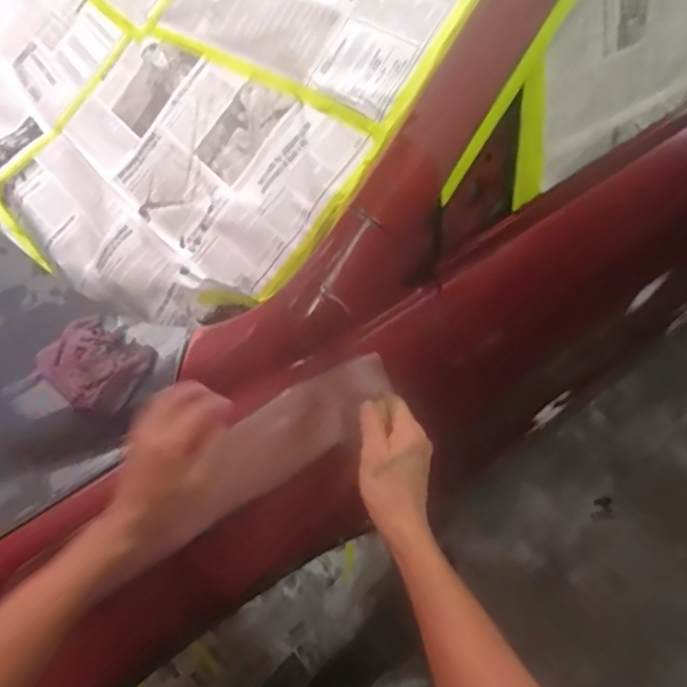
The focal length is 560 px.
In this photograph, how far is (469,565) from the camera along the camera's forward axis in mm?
1515

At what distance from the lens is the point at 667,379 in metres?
1.873

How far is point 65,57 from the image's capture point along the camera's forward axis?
2.854 feet

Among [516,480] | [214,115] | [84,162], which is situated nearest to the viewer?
[214,115]

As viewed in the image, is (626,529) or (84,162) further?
(626,529)

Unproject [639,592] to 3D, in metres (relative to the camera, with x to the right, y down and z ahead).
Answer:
(0.702, 0.590, 1.329)

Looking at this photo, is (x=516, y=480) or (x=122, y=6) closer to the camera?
(x=122, y=6)

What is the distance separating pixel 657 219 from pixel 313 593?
2.875 feet

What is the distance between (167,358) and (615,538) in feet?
4.149

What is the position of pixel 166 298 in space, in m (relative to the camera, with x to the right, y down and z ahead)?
(-0.221, -0.057, 0.700)

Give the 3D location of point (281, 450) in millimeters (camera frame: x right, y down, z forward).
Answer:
(-73, 126, 667)

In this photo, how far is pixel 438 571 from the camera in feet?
1.522

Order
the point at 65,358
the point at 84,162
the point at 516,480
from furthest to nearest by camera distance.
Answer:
1. the point at 516,480
2. the point at 84,162
3. the point at 65,358

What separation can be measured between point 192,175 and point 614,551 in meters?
1.327

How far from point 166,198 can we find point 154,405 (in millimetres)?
299

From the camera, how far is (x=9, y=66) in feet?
3.143

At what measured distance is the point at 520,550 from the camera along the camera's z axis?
58.23 inches

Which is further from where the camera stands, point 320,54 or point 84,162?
point 84,162

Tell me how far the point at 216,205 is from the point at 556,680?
129.1 centimetres

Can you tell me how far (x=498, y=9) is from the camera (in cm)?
60.7

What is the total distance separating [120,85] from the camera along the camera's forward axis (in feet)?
2.592

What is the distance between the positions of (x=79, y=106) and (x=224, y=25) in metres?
0.266

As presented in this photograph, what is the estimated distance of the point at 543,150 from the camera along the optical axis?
70.9 centimetres
